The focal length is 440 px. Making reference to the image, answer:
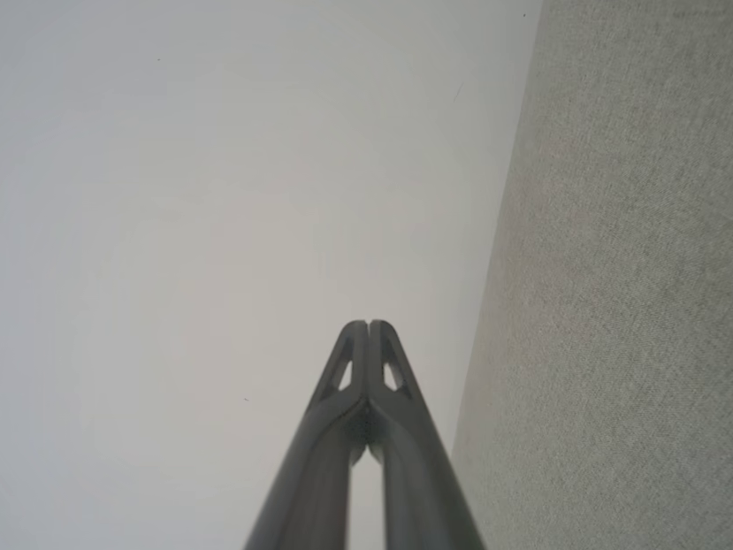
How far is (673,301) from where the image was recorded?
0.166 m

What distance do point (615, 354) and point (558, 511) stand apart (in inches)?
4.49

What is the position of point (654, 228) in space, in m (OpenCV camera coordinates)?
(0.117, -0.019, 0.175)

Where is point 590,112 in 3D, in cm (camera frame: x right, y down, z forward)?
(11.7, -8.5, 22.4)

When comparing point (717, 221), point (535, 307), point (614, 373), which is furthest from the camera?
point (535, 307)

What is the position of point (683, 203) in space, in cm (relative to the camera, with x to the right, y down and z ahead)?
(11.9, -2.7, 16.0)

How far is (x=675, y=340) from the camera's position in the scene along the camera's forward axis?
0.543 ft

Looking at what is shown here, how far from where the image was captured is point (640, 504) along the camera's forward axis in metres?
0.186

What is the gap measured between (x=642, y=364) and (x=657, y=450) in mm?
34

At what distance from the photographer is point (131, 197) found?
49.3cm

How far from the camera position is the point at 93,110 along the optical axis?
0.453 meters

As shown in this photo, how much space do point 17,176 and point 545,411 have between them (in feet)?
1.876

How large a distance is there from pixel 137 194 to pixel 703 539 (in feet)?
1.787

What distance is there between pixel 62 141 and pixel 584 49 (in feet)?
1.666

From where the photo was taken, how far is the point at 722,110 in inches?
5.58

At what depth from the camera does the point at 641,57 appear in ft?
0.599

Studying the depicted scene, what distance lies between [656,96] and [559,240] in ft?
0.328

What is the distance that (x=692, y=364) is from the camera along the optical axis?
15.8 centimetres

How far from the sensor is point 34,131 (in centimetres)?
45.3

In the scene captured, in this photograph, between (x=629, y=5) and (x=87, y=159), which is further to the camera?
(x=87, y=159)

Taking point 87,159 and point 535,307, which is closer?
point 535,307

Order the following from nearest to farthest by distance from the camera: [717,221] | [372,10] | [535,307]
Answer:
[717,221] → [535,307] → [372,10]

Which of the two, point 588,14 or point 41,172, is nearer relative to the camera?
point 588,14
